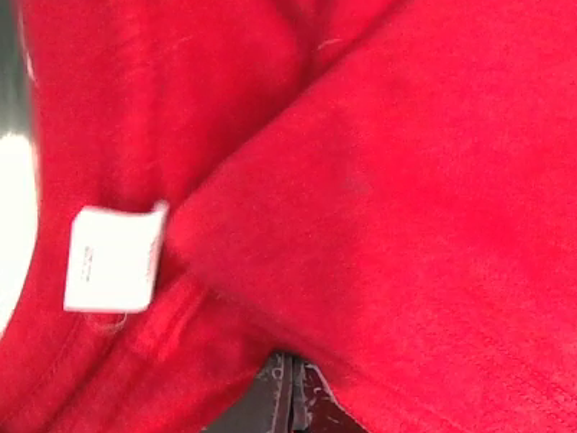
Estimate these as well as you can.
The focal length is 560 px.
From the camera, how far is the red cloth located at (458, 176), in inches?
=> 5.3
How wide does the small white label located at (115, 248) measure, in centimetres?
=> 2.1
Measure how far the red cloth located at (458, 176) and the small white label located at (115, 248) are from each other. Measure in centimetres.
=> 8.3
